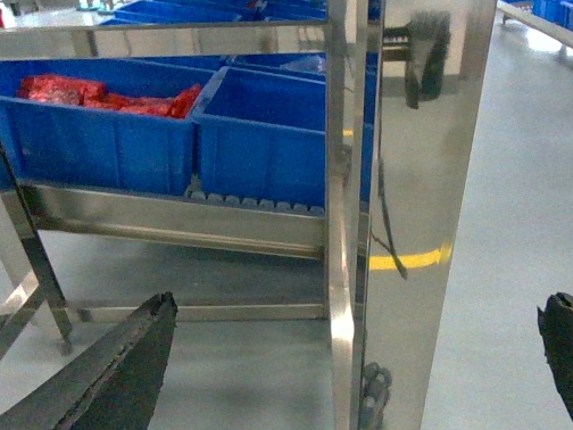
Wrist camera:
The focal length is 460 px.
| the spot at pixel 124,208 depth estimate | 919 mm |
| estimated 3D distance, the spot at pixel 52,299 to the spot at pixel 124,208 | 225 mm |
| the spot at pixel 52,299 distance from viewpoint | 919 mm |
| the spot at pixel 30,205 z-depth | 925 mm |
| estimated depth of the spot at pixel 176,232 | 948 mm |
